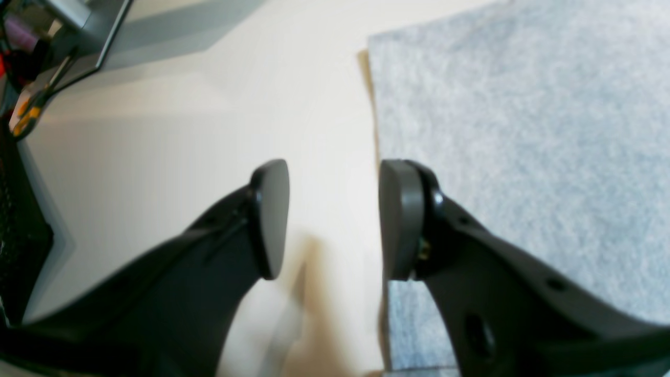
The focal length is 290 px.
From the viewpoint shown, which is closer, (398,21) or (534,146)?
(534,146)

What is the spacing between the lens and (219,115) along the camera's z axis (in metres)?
0.289

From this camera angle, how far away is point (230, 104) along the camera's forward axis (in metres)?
0.287

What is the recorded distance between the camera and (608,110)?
0.153 m

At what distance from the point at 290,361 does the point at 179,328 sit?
0.458 feet

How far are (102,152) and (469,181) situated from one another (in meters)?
0.423

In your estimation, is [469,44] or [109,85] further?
[109,85]

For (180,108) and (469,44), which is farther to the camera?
(180,108)

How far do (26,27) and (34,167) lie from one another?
0.318 m

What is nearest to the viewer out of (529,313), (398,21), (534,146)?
(529,313)

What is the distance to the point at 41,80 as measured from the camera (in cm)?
49.2

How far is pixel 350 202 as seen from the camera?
198 mm

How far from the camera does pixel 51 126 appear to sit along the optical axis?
0.455m

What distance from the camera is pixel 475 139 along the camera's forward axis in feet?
0.582

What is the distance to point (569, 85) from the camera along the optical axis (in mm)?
165

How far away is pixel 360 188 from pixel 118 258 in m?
0.251

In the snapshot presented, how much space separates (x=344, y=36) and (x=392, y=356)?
0.821ft

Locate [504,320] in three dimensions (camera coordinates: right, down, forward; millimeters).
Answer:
(36, 29, 62)

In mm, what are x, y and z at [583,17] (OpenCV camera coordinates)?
(150, -108, 173)

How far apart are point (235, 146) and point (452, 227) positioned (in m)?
0.231

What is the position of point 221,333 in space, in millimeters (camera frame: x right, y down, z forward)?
(-34, 40, 80)

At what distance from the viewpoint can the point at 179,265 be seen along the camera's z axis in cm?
6.3

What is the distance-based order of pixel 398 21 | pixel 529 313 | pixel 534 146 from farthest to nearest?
pixel 398 21 → pixel 534 146 → pixel 529 313
